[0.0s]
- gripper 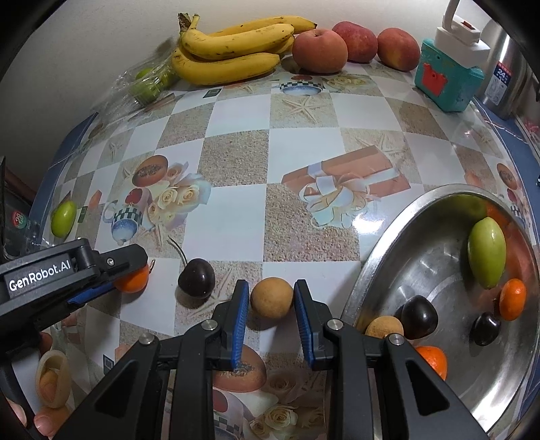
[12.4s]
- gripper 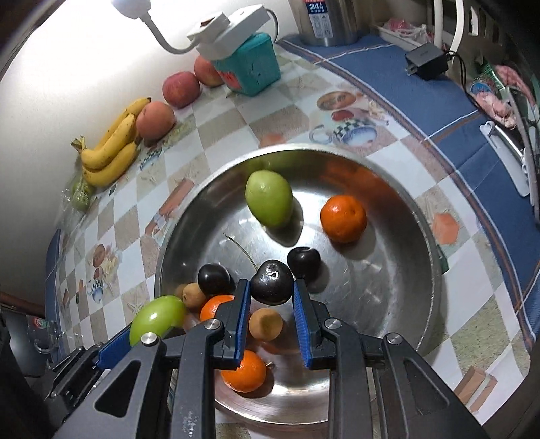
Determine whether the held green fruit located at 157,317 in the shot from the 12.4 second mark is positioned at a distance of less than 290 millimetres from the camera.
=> yes
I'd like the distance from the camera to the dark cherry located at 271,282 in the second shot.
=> Its depth is about 116 millimetres.
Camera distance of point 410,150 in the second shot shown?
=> Depth: 166 millimetres.
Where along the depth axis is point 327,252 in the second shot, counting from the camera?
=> Roughly 167 millimetres from the viewpoint.
